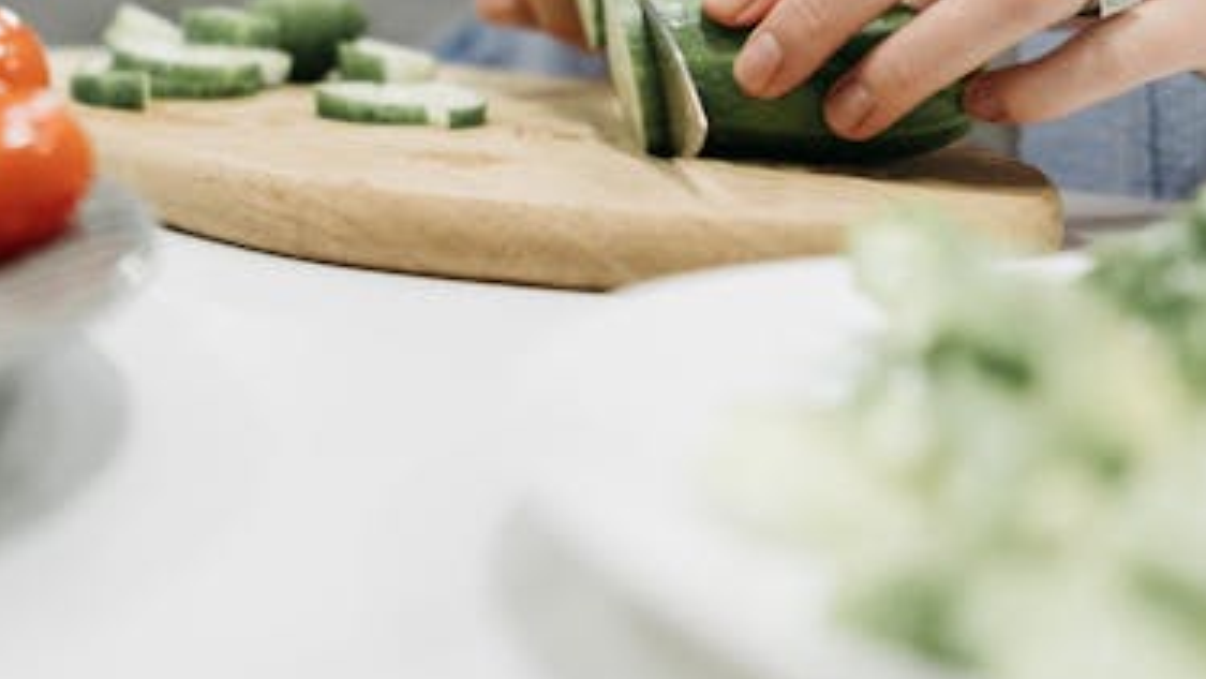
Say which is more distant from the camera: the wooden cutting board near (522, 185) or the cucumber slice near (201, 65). The cucumber slice, it's more distant.
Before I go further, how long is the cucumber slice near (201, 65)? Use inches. I'd say 1.9 in.
